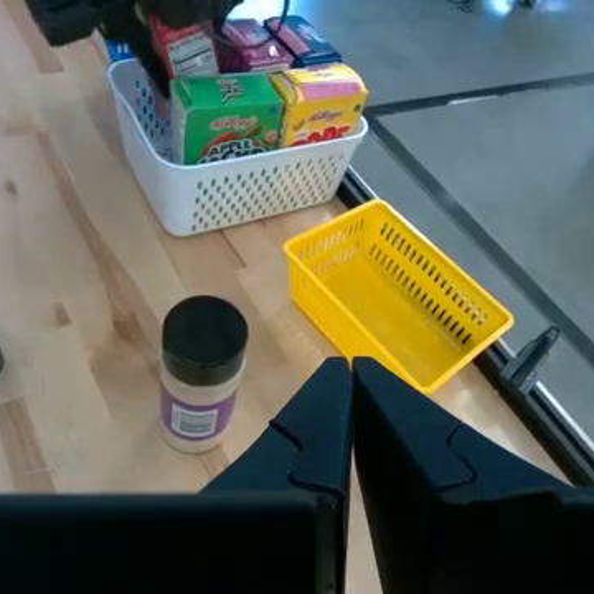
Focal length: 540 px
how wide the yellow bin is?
About 6.3 in, judging by the image.
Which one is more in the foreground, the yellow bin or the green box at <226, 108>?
the green box
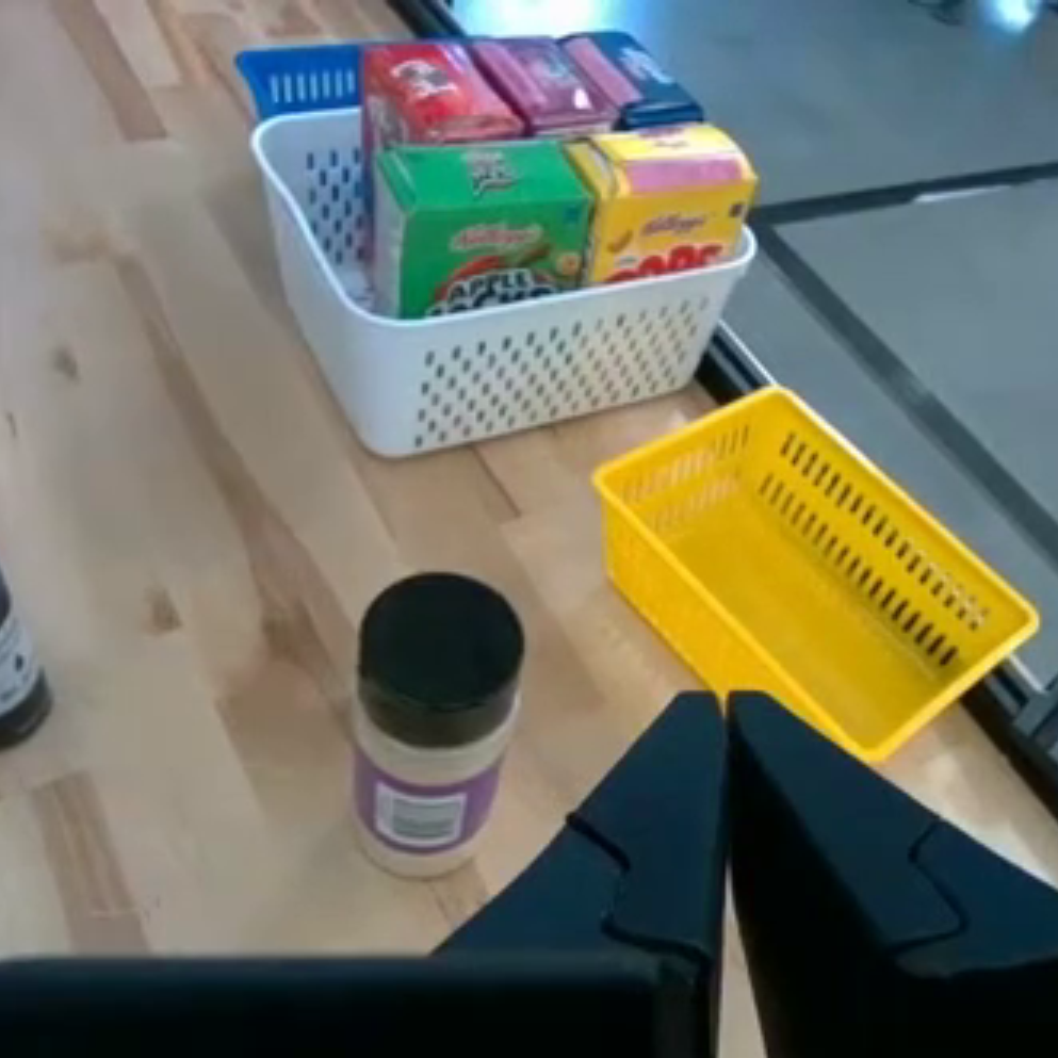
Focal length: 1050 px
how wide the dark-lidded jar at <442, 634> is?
About 1.7 in, judging by the image.
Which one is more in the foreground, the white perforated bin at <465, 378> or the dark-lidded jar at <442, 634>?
the dark-lidded jar
